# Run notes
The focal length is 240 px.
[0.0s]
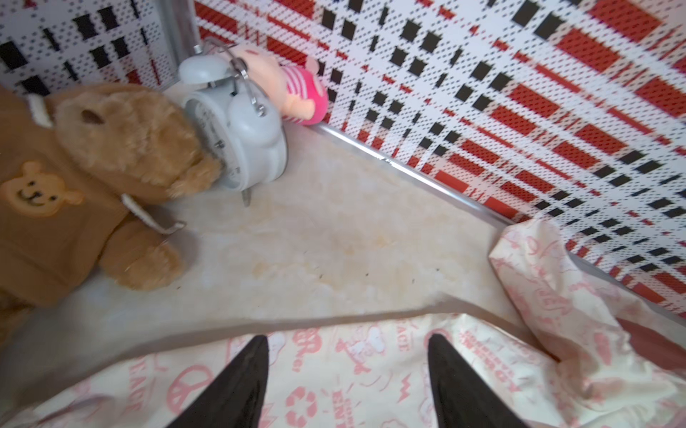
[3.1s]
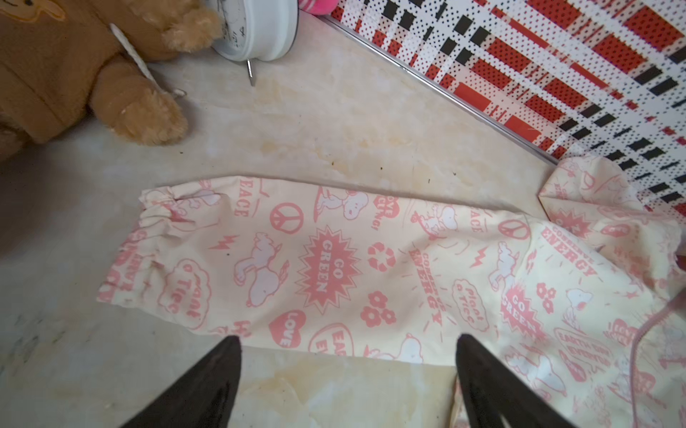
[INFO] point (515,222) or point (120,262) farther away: point (515,222)
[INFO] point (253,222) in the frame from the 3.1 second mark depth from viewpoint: 8.7 inches
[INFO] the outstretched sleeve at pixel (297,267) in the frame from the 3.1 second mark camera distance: 8.5 inches
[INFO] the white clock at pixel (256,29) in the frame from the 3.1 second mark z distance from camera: 8.8 inches
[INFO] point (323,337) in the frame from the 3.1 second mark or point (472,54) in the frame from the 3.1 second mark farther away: point (472,54) in the frame from the 3.1 second mark
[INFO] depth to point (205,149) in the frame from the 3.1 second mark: 9.2 inches
